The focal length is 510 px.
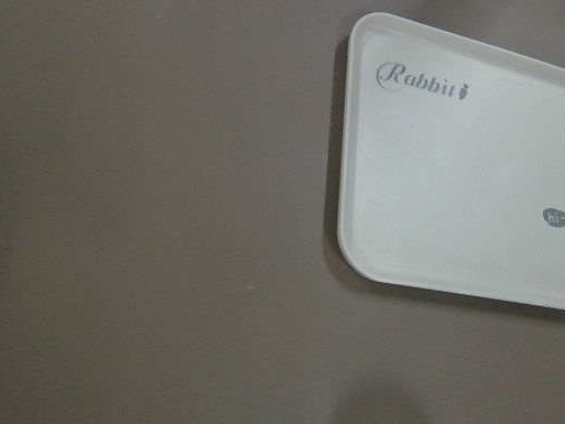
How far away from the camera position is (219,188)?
0.35m

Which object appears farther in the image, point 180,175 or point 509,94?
point 509,94

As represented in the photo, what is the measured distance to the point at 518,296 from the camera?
1.311ft

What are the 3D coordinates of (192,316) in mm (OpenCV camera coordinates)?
(-57, 66, 326)

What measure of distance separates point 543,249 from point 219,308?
0.896 ft

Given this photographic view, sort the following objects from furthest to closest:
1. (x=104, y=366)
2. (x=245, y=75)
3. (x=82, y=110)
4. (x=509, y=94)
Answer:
(x=509, y=94) > (x=245, y=75) > (x=82, y=110) > (x=104, y=366)

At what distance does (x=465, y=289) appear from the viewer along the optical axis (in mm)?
385

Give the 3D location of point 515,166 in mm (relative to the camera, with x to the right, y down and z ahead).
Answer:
(198, -38, 435)

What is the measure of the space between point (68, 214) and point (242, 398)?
15.8 cm

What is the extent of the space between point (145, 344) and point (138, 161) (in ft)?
0.38

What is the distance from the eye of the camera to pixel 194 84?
14.28 inches

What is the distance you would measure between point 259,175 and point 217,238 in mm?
55

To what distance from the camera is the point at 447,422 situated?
36.3 cm

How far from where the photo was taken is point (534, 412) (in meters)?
0.39

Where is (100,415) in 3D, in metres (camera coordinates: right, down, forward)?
(-0.105, 0.117, 0.297)

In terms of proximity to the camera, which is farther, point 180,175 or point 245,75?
point 245,75

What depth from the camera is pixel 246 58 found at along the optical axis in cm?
38.0

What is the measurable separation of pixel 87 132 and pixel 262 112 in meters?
0.12

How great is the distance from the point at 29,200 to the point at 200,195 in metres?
0.10

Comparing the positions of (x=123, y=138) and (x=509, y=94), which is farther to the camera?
(x=509, y=94)

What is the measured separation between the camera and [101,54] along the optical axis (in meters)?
0.35

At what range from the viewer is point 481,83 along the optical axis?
44.5cm

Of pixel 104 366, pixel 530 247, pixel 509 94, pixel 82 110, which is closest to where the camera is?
pixel 104 366
